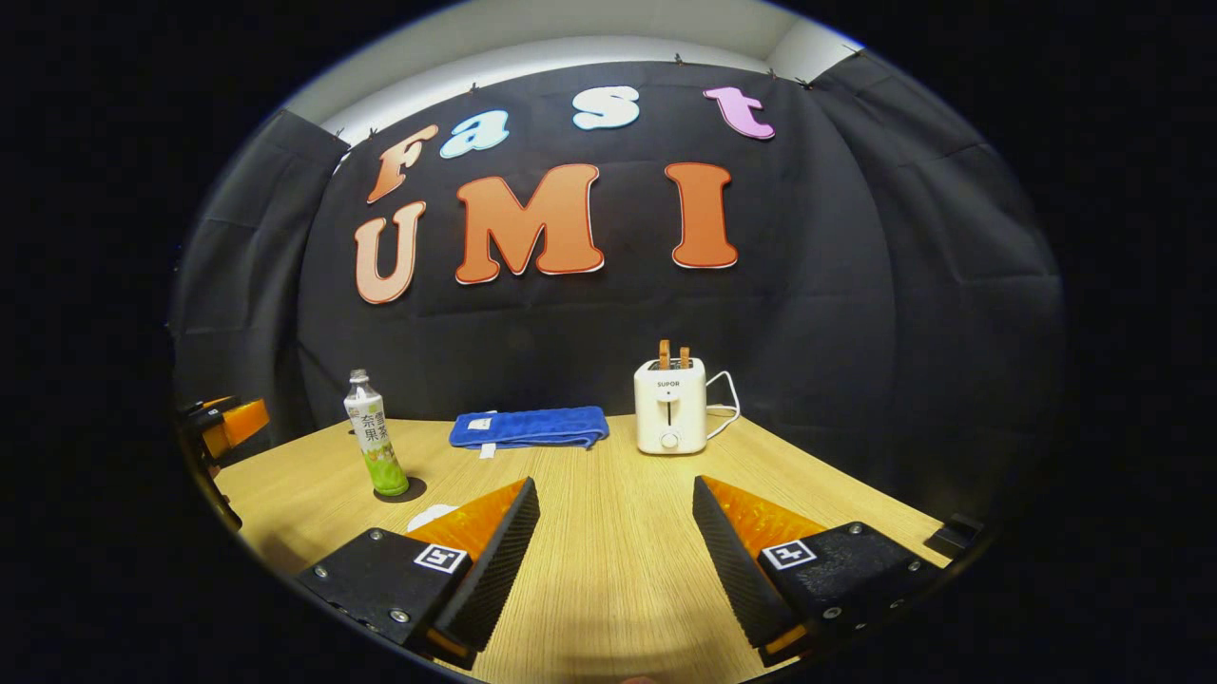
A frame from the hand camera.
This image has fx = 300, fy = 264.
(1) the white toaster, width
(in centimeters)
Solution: 11.7 centimetres.
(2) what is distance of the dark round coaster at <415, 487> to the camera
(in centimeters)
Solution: 35.3 centimetres.
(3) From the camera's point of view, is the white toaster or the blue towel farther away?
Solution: The blue towel.
